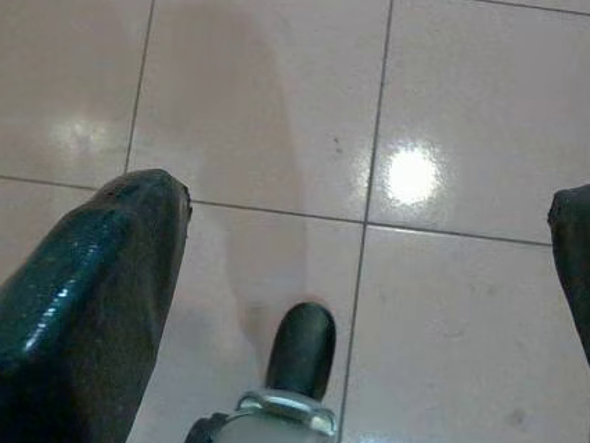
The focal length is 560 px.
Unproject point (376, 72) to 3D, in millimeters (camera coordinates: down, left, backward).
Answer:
(-183, -99, -674)

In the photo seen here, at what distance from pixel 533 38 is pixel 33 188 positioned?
0.641 m

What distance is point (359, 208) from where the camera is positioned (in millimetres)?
672

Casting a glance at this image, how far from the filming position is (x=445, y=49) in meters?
0.669

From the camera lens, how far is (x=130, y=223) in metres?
0.077

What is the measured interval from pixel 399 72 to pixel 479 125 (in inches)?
4.61

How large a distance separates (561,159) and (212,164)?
423mm

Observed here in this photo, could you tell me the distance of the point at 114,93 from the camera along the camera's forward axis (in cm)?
69.8

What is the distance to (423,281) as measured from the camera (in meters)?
0.667

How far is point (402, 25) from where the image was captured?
2.210 ft

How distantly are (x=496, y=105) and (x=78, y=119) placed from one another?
0.512 metres

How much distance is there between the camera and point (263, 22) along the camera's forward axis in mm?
686

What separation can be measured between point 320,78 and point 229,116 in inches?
4.77

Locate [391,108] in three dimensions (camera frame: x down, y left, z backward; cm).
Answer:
(-13.8, -11.7, -67.2)

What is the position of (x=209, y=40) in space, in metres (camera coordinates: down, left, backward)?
(-0.224, 0.105, -0.690)

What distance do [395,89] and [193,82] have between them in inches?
9.77

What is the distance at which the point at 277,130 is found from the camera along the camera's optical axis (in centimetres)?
68.1

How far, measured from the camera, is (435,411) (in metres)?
0.661
